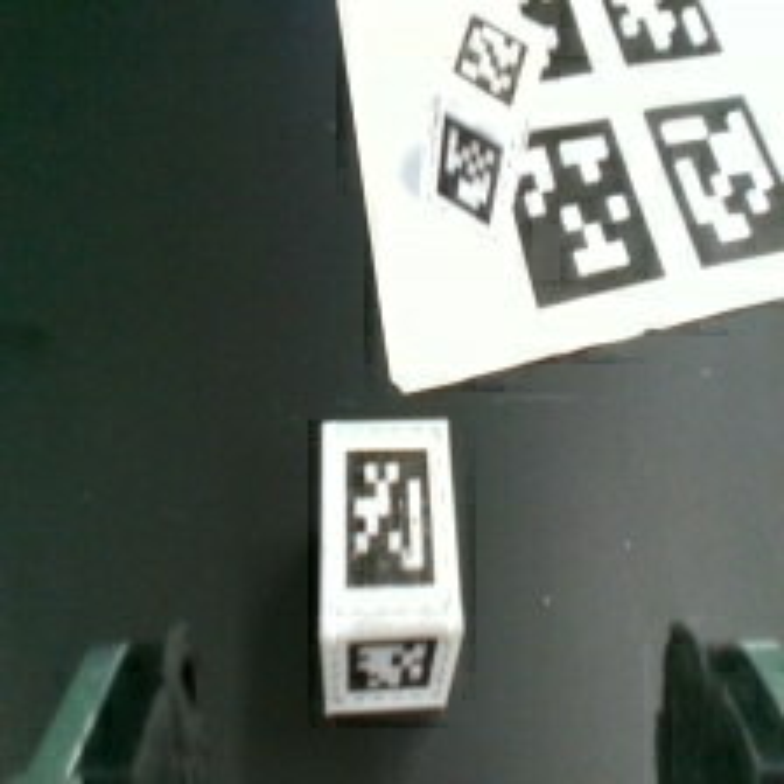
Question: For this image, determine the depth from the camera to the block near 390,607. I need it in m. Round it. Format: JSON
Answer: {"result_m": 0.12}

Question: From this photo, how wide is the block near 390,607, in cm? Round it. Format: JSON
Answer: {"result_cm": 3}

